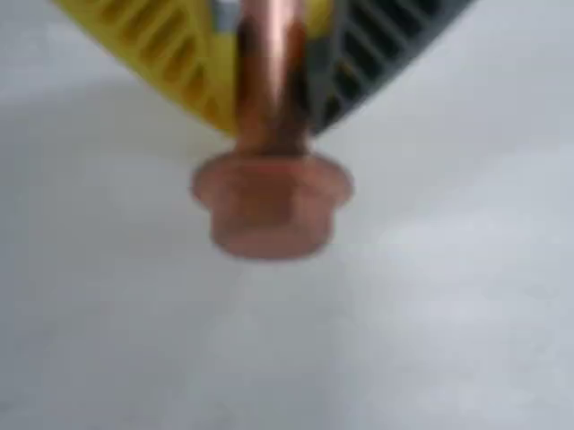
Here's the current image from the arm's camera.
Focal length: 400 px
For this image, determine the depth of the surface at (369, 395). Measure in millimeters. Roughly 171 mm.
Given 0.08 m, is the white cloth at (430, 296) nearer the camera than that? No.
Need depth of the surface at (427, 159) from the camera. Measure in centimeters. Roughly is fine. Roughly 14 cm.
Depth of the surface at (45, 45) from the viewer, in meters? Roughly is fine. Roughly 0.14 m.
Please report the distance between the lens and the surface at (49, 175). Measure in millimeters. Roughly 153 mm.
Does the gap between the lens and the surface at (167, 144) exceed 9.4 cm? Yes.
